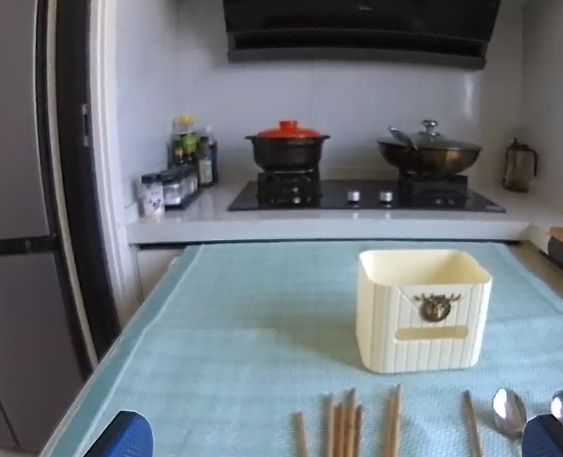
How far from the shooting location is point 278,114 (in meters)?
1.561

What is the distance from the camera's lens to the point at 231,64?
1.519 meters

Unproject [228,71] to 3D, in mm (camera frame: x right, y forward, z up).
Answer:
(-201, 1526, 570)

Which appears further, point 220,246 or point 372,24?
point 372,24

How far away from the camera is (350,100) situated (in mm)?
1531

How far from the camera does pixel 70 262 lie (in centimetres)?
104.4

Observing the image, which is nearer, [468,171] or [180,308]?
[180,308]

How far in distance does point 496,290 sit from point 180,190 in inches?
33.78

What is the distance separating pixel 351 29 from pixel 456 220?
73.6 cm

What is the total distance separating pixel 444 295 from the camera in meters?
0.498

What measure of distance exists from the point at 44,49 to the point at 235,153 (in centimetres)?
82.4

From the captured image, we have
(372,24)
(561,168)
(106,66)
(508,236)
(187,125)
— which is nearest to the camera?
(106,66)

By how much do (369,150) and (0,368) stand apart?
58.23 inches

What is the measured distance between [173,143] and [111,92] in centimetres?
48.8

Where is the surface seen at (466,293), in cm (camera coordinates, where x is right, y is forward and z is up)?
(22.3, 49.7, -7.5)

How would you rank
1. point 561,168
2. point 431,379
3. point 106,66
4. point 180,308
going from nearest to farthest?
1. point 431,379
2. point 180,308
3. point 106,66
4. point 561,168

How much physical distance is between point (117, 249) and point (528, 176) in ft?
4.406

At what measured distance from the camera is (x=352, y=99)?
5.021 ft

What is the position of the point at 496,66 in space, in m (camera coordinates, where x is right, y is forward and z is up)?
(0.779, 1.447, 0.635)

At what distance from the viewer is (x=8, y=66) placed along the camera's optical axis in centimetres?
92.9

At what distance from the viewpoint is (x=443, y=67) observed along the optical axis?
4.820ft

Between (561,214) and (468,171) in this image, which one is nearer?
(561,214)

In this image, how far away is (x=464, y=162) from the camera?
120.7 cm
